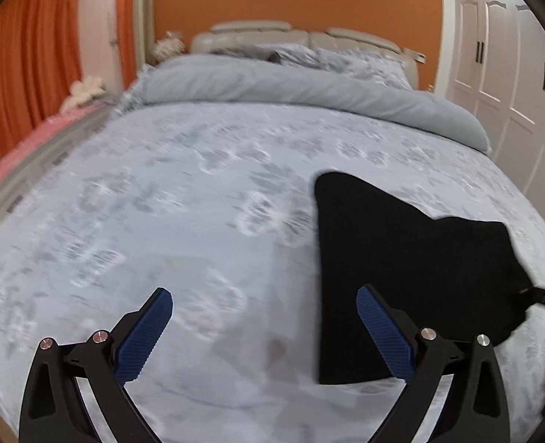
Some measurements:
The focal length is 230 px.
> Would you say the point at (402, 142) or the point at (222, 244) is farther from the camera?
the point at (402, 142)
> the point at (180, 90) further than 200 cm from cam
nope
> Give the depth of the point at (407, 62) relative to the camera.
approximately 128.5 cm
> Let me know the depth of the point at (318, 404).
approximately 14.7 cm
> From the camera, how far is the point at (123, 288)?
approximately 21.7 cm
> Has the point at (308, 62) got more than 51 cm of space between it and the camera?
yep
